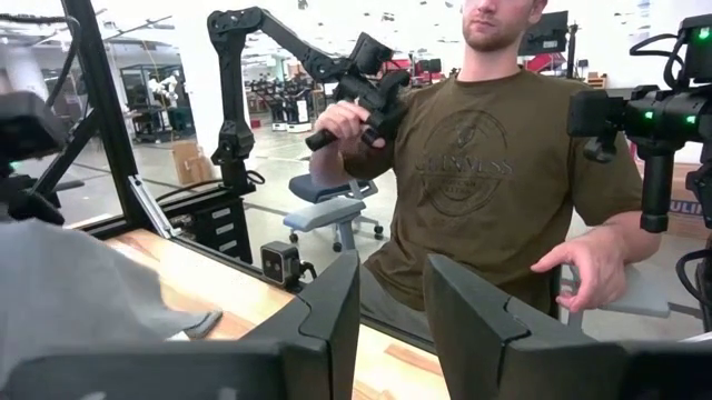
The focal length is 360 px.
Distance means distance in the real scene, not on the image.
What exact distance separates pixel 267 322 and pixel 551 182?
0.586 metres

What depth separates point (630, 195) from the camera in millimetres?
515

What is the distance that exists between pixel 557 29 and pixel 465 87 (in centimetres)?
280.4

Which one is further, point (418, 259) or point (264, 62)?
point (264, 62)

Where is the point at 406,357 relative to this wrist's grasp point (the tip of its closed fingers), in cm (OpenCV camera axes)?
(3.5, 12.8, 23.4)

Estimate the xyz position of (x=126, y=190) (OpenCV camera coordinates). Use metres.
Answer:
(-0.478, -0.027, 0.733)

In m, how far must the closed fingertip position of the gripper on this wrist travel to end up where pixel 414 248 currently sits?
0.587

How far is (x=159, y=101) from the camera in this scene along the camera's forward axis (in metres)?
4.178

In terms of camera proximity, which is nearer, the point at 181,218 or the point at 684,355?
the point at 684,355

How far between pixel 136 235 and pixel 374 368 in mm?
609

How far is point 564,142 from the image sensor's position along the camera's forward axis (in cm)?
54.1

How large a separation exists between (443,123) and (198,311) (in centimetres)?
47.1

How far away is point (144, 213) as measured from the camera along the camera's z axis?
0.752 meters

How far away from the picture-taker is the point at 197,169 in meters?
3.437

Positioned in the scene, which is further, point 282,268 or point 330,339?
point 282,268

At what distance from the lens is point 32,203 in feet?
1.081

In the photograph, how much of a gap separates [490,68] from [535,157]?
16.8cm

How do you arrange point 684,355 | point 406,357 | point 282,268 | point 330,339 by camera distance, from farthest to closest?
1. point 282,268
2. point 406,357
3. point 330,339
4. point 684,355

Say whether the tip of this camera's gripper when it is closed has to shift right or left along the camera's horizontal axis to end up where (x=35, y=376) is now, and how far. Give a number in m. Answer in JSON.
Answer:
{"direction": "left", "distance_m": 0.043}

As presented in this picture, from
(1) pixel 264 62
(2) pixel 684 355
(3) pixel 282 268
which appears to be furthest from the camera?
(1) pixel 264 62

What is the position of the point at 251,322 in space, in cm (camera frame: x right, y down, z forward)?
(-12.4, 13.8, 41.4)

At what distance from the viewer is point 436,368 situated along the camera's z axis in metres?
0.327

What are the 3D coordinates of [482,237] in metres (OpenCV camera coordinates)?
(0.205, 0.056, 0.599)

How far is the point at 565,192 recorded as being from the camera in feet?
1.858

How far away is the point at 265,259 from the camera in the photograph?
0.489m

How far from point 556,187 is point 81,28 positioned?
85.1cm

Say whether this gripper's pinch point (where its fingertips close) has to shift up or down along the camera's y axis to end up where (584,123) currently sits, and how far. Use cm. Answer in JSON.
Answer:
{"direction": "up", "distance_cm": 10.2}
